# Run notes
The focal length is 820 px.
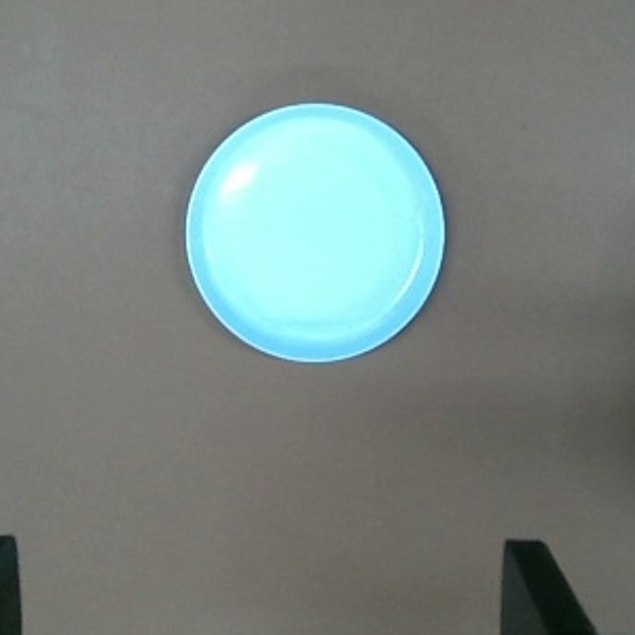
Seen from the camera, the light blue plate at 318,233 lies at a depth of 604 millimetres.
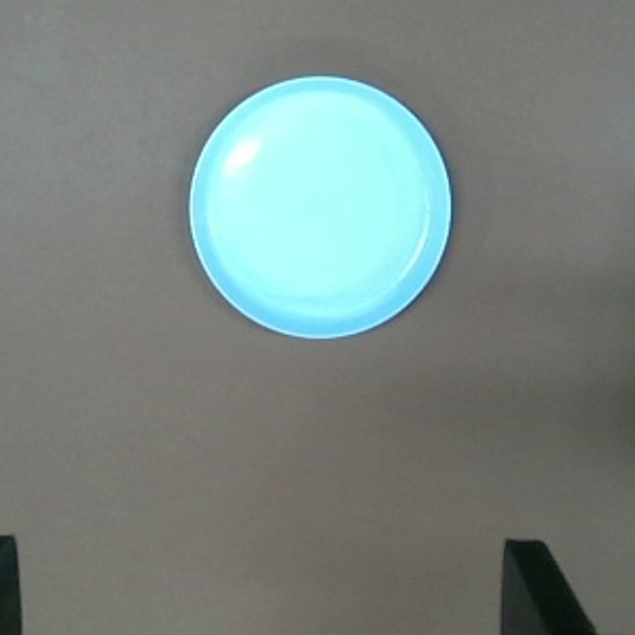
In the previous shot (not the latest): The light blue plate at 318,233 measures 187 millimetres across.
